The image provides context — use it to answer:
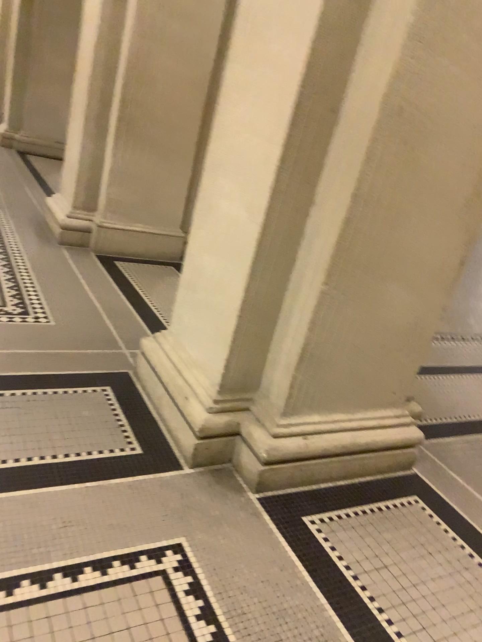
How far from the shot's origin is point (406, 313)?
206cm

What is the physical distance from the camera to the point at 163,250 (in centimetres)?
430

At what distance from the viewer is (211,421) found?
1968 mm

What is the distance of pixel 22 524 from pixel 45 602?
0.92 ft

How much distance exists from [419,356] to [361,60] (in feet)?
3.80

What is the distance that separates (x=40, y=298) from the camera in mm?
3055

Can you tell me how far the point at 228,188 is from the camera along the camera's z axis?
198cm

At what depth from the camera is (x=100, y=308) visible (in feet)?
10.3

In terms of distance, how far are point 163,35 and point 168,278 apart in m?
1.69

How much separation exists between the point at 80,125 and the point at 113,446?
9.25 ft

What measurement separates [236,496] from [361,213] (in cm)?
108

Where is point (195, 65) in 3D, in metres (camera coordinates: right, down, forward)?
(-0.32, -1.80, 3.86)

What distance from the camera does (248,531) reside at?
1.75 metres

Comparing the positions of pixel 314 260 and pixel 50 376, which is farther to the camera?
pixel 50 376

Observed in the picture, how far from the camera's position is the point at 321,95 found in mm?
1698

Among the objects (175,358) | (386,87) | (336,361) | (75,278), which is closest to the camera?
(386,87)

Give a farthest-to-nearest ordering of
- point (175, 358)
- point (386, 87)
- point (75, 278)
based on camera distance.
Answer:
point (75, 278)
point (175, 358)
point (386, 87)

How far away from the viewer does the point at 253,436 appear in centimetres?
195

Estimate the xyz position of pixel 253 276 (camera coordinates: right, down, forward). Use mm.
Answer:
(47, -133, 1865)

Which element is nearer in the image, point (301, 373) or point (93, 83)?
point (301, 373)

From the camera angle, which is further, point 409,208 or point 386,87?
point 409,208

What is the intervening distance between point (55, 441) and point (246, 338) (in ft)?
2.57

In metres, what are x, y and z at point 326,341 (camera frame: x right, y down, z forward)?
(0.31, 0.10, 1.92)
